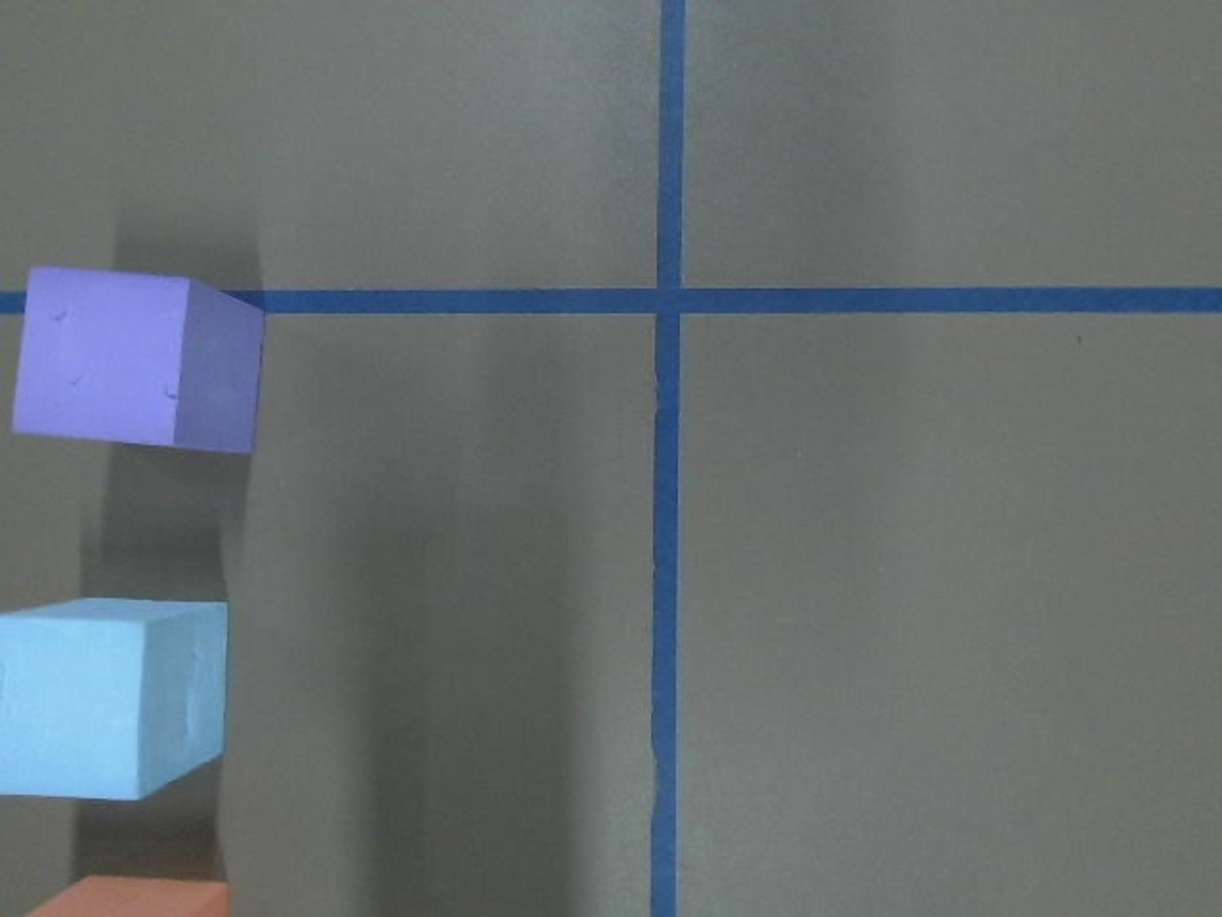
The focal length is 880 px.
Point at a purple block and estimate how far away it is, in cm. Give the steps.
Pixel: (134, 358)
Edge pixels: (132, 441), (147, 276)
Apparent size = √((147 − 132)² + (441 − 276)²) = 166 px
Actual size ≈ 5.9 cm
Distance from the camera = focal length × actual size ÷ apparent size = 880 × 5.9 ÷ 166 = 31.3 cm
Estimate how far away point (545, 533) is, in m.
0.362
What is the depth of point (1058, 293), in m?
0.354
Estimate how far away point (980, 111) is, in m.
0.360
